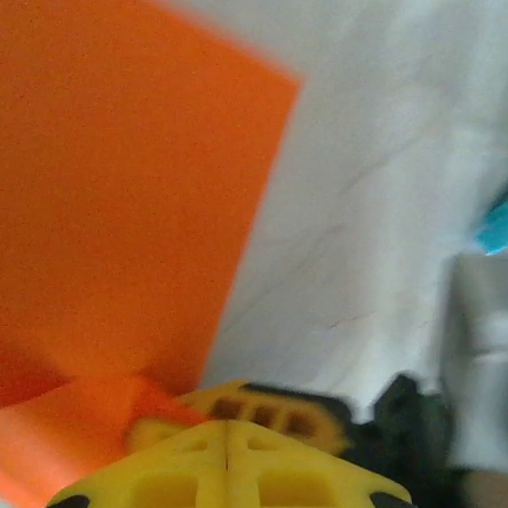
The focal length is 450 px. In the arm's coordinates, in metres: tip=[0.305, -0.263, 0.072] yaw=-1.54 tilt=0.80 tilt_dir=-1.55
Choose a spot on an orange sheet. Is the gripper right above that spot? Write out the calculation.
Orange sheet: pixel (77, 149)
Where the gripper would land: (90, 345)
Error right in the picture: about 0.004 m
Error up in the picture: about 0.053 m
Picture right, in the arm's axes = (cos(yaw), sin(yaw)) = (cos(-1.54), sin(-1.54)) = (0.031, -1.000)
Picture up, in the arm's axes = (-sin(yaw), cos(yaw)) = (1.000, 0.031)
Move = error right * picture right + error up * picture up = 0.004 * (0.031, -1.000) + 0.053 * (1.000, 0.031) = (0.053, -0.002) m
Target = tip + move = (0.305, -0.263) + (0.053, -0.002) = (0.358, -0.265) m
Distance to move = sqrt(0.053^2 + (-0.002)^2) = 0.053 m
Lined up (within 0.02 m)? 0.053 >= 0.02, so no
